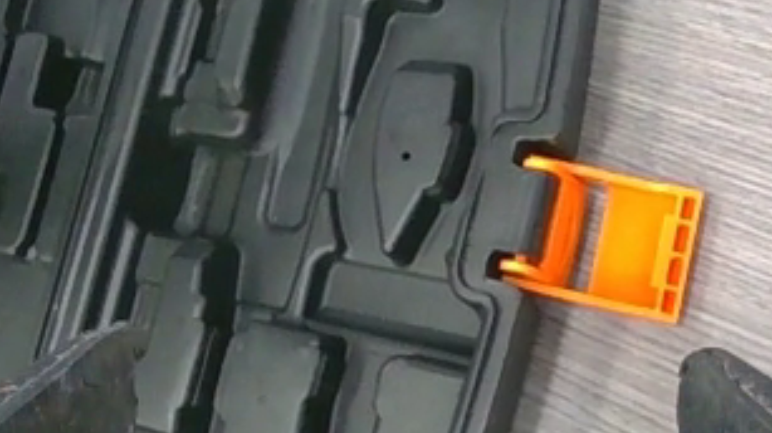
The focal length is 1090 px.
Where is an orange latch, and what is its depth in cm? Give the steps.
Location: (650, 210)
Edges: (586, 303), (615, 175)
Size in pixels = √((615 − 586)² + (303 − 175)²) = 131 px
Real size ≈ 3.6 cm
Depth = focal length × real size ÷ size in pixels = 1090 × 3.6 ÷ 131 = 30.0 cm
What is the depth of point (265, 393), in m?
0.308
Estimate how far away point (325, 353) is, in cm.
30.5
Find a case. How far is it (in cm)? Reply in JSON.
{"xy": [287, 33], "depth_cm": 34.9}
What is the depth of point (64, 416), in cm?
12.3
